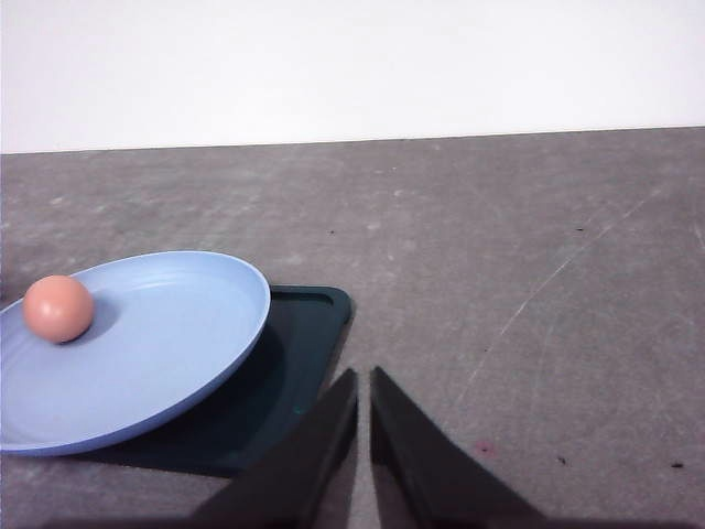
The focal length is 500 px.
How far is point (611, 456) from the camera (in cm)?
24.6
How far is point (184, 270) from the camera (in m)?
0.397
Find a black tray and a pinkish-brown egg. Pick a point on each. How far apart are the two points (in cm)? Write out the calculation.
Black tray: at (292, 374), depth ≈ 30.8 cm
Pinkish-brown egg: at (60, 309), depth ≈ 32.9 cm
Offset in the image plane ≈ 16.0 cm
Depth offset = 32.9 - 30.8 = 2.1 cm
Total distance = sqrt(offset in the image plane^2 + depth offset^2) = sqrt(16.0^2 + 2.1^2) = 16.1 cm
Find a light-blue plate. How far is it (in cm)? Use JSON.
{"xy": [166, 343], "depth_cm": 34.0}
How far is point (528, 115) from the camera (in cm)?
66.5
